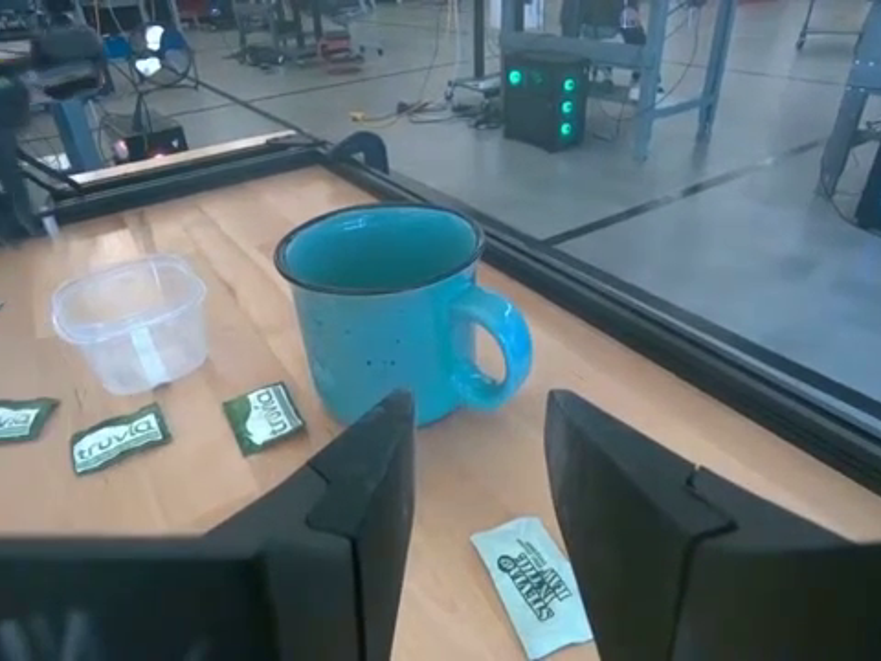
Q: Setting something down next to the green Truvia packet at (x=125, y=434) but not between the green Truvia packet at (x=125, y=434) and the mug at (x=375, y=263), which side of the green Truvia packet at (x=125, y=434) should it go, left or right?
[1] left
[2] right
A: [1] left
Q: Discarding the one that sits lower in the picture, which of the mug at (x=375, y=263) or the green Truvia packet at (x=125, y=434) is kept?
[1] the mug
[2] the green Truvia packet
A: [1] the mug
